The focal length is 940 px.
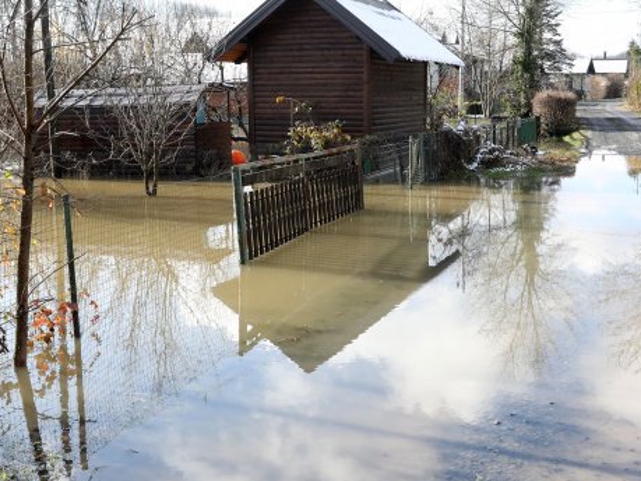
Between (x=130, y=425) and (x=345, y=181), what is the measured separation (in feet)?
34.1

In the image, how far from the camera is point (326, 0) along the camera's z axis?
21.1 m

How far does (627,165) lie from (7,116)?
18331 millimetres

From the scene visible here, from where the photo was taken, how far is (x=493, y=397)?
7.19m

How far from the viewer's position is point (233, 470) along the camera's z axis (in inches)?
232

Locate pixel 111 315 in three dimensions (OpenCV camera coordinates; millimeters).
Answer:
(-2188, 782, 9931)

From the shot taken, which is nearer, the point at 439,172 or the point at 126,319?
the point at 126,319

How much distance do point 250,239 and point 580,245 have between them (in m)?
4.88

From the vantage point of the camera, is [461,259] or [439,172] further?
[439,172]

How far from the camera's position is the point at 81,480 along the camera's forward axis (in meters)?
5.84

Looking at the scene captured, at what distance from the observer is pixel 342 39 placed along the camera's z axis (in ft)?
73.2

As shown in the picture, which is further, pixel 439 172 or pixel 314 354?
pixel 439 172

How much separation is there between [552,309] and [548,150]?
73.3ft

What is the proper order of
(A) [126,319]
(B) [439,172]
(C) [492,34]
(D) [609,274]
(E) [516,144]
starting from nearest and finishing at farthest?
(A) [126,319]
(D) [609,274]
(B) [439,172]
(E) [516,144]
(C) [492,34]

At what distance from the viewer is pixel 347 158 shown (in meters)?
16.7

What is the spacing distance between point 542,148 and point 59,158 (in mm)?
16283

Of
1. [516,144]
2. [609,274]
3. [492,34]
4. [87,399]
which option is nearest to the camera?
[87,399]

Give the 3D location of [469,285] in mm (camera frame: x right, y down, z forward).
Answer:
(1791, 543, 11218)

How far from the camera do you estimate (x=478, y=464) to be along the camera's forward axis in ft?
19.4

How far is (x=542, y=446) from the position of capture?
6187mm

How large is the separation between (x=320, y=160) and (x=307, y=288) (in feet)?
15.4

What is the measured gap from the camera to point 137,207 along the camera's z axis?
1867cm

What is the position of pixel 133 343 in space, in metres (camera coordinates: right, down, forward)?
(-1.75, 0.96, 8.87)
